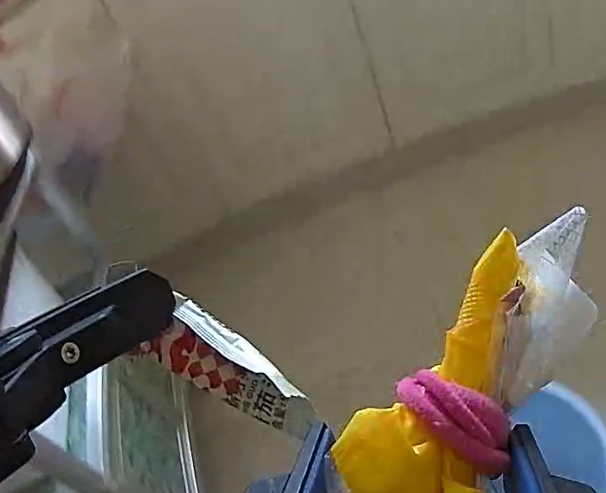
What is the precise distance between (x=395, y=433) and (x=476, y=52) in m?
1.13

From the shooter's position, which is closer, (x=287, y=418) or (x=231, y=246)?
(x=287, y=418)

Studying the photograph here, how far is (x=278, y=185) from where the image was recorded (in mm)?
1211

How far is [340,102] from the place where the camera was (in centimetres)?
109.9

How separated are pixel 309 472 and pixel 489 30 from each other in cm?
113.5

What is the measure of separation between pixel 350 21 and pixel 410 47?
0.15m

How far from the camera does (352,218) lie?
1.21 metres

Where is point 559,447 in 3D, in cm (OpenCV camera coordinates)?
(29.8, 23.6, 53.0)

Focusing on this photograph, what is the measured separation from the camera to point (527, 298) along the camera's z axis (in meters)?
0.11

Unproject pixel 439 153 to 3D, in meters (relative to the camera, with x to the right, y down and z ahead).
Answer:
(0.324, -0.229, 1.229)

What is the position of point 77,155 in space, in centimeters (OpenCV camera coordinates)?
(-42.2, -17.3, 89.8)

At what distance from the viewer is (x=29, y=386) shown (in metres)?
0.10

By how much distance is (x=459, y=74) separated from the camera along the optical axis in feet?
3.58

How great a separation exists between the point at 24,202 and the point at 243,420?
550 millimetres

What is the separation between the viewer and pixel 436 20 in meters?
1.00

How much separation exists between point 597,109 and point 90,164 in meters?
1.21

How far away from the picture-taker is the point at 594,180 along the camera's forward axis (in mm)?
1021

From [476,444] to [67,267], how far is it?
33.71 inches

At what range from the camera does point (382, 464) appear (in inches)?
3.96

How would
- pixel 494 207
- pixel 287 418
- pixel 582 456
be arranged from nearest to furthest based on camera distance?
pixel 287 418
pixel 582 456
pixel 494 207

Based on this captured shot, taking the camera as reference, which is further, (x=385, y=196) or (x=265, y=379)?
(x=385, y=196)

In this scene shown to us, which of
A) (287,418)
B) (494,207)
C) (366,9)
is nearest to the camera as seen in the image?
(287,418)

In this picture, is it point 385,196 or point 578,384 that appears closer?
point 578,384
